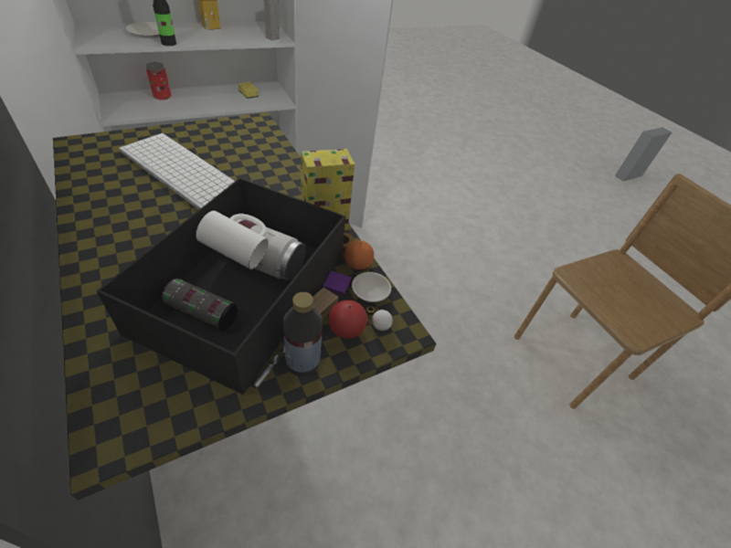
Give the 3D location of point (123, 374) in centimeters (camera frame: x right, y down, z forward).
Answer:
(-40.5, 16.8, 68.9)

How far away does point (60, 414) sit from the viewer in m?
0.803

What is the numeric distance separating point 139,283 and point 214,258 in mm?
184

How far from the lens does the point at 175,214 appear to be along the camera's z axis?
3.211ft

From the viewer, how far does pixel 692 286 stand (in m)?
1.581

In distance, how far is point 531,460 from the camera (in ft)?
5.215

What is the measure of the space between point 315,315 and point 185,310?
0.900 feet

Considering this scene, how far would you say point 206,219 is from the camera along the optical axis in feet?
2.494

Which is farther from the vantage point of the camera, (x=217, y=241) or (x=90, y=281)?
(x=90, y=281)

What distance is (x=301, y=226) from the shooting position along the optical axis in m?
0.919

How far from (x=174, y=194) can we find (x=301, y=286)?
0.506 meters

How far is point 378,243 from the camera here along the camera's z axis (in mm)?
2364

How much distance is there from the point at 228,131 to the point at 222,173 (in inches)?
10.17

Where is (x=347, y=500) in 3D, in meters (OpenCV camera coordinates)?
(-0.062, 0.784, 1.424)

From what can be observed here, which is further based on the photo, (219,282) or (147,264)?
(219,282)

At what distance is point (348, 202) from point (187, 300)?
40.8 cm

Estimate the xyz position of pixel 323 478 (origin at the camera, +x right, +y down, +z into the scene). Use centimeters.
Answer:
(-15.1, 72.8, 146.4)

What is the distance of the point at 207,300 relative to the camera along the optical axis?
0.743m

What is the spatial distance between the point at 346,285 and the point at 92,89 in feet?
5.629

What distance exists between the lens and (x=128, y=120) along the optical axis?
183.7 centimetres

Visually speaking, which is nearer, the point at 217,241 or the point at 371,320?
the point at 217,241
